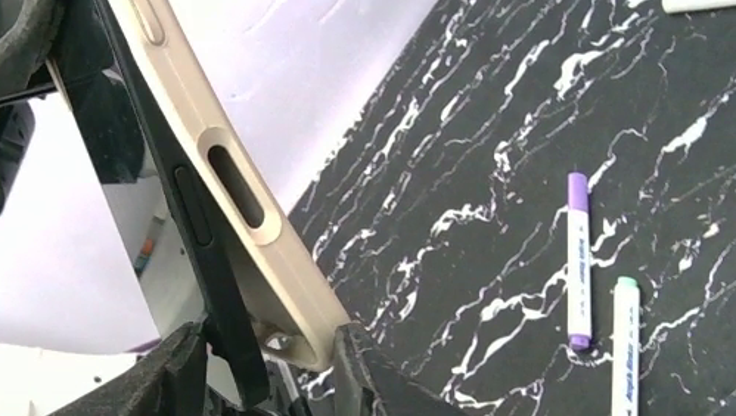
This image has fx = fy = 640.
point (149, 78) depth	12.1 centimeters
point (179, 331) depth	12.9 centimeters
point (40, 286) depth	71.5 centimeters
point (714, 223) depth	36.7 centimeters
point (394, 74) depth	72.3 centimeters
